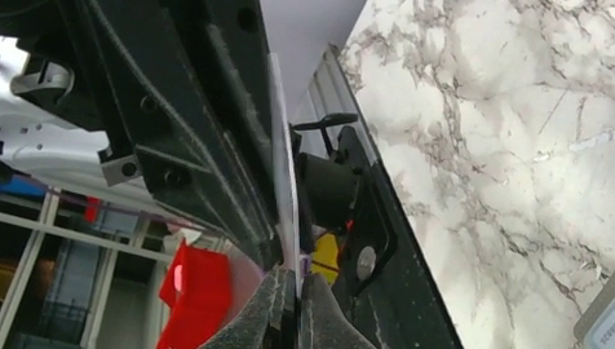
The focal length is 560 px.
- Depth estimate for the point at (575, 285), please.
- Somewhere near 27.3 centimetres.
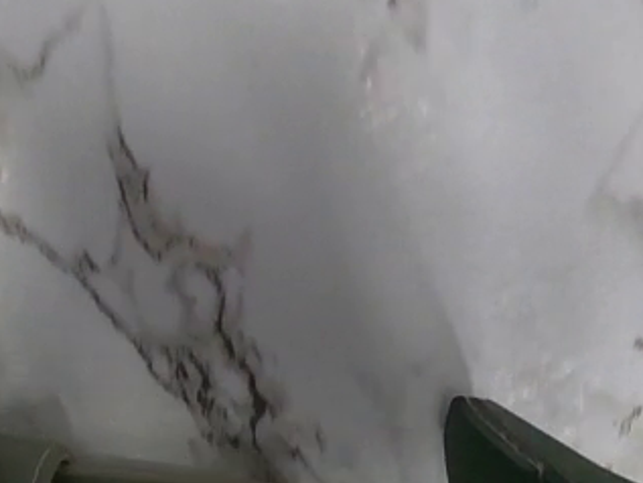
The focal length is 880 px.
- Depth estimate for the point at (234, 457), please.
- Somewhere near 15.3 centimetres.
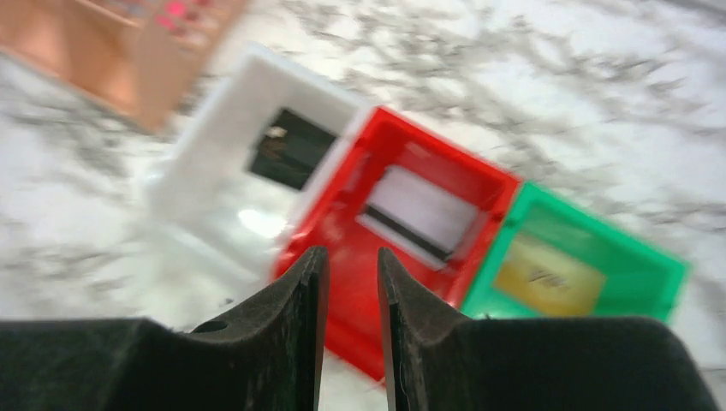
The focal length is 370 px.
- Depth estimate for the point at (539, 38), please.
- Somewhere near 37.7 centimetres.
